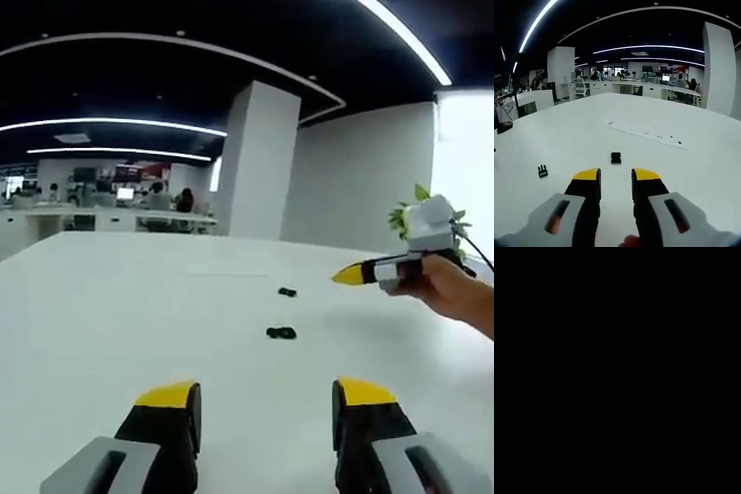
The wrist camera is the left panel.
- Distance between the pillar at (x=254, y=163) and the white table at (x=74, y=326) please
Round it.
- 3.1 m
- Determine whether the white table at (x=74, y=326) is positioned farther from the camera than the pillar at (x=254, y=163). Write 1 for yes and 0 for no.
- 0
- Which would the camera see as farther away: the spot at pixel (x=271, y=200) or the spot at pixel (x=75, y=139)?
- the spot at pixel (x=75, y=139)
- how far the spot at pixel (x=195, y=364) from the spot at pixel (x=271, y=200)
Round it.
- 3.2 m
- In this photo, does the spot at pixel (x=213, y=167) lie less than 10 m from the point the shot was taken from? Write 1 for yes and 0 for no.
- 1
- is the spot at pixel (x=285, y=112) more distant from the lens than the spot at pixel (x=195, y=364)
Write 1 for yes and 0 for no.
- 1
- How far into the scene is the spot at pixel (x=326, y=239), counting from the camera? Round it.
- 3.3 m
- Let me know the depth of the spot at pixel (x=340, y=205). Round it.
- 3.1 m
